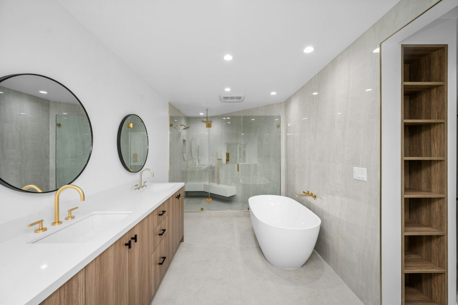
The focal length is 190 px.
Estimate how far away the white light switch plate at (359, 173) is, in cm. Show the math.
Edges: (360, 167), (360, 180)
True span ≈ 12.3 cm
Span in pixels = 180 - 167 = 13 px
Distance from the camera = focal length * true span / span in pixels = 190 * 12.3 / 13 = 179.8 cm
